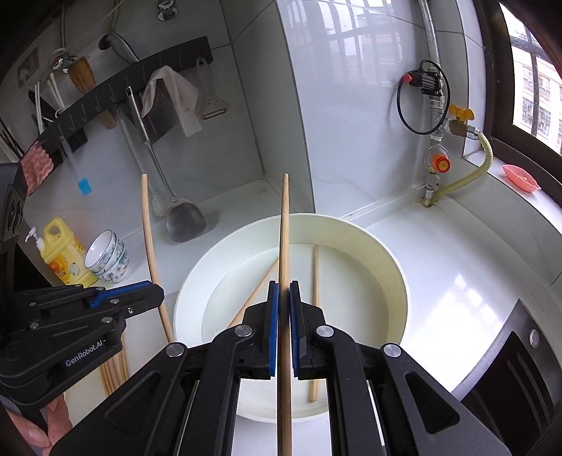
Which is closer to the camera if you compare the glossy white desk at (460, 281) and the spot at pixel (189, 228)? the glossy white desk at (460, 281)
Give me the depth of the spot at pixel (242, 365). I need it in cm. 6.0 cm
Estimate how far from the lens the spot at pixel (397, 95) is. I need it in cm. 25.9 cm
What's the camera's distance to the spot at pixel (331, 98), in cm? 24.3 cm
